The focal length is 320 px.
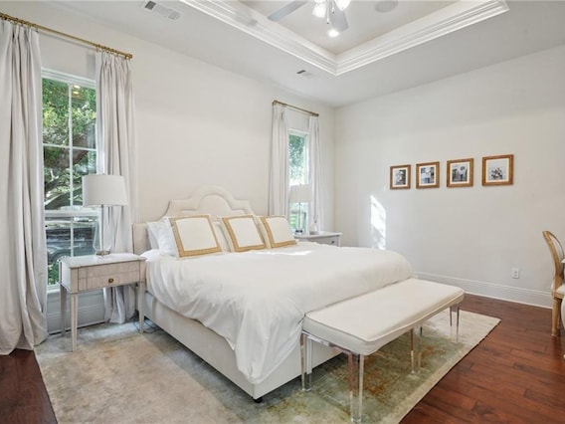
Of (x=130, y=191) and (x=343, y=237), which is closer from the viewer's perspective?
(x=130, y=191)

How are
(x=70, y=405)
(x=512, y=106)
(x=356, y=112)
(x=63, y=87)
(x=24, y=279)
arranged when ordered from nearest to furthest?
(x=70, y=405) → (x=24, y=279) → (x=63, y=87) → (x=512, y=106) → (x=356, y=112)

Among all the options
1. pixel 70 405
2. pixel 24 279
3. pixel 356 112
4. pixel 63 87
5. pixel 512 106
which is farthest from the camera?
pixel 356 112

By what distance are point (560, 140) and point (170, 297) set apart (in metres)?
4.55

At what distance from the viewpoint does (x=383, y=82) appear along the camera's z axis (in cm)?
480

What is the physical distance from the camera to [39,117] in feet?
9.42

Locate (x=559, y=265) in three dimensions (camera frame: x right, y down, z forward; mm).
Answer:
(2504, 481, 2959)

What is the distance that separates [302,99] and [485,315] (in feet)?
13.3

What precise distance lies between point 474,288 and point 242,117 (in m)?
3.98

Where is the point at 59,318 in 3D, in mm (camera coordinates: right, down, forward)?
(-2136, 1013, 3086)

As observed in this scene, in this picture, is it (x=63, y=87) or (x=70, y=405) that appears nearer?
(x=70, y=405)

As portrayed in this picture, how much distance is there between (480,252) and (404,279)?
6.43 feet

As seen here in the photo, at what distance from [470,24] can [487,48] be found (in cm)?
67

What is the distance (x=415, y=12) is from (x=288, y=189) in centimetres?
277

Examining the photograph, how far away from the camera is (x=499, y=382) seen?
2.28m

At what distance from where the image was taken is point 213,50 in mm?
3836

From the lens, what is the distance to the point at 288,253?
3.37 meters

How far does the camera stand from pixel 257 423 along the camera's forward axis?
1.82m

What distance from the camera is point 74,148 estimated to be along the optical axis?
3.26 meters

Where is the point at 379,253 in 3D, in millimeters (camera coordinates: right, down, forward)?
(976, 416, 3279)

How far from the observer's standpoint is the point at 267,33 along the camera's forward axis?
3626 millimetres

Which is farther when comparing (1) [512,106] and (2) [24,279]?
(1) [512,106]

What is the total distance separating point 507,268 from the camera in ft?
13.7
